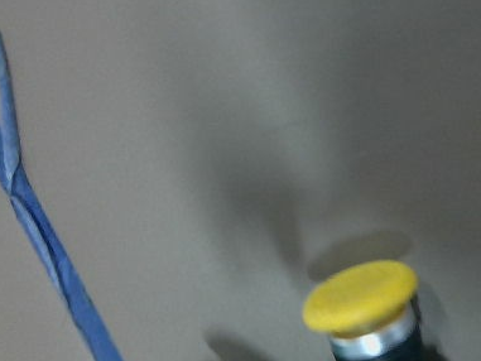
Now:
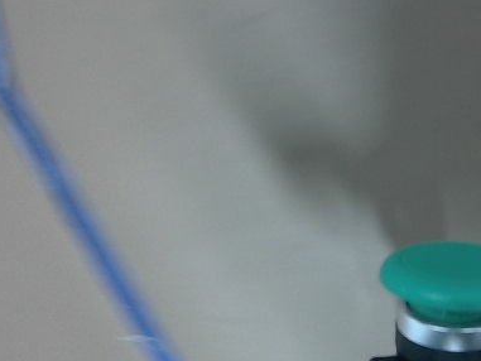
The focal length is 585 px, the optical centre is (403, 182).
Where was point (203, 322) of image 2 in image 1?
out of view
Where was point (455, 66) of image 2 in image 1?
out of view
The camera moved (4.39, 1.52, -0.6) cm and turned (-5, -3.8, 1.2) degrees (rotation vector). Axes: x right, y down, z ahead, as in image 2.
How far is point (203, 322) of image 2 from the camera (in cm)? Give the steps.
In image 1: out of view, so can't triangulate
Estimated depth ≈ 24.9 cm
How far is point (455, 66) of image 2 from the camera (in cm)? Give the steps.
In image 1: out of view, so can't triangulate
Estimated depth ≈ 21.5 cm
